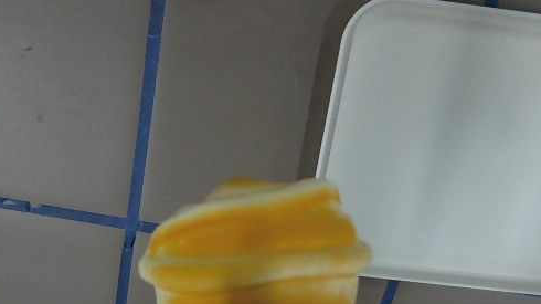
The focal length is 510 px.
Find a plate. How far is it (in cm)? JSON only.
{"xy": [444, 146], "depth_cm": 41.0}
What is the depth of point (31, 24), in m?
0.38
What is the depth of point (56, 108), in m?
0.40
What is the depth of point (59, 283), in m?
0.47
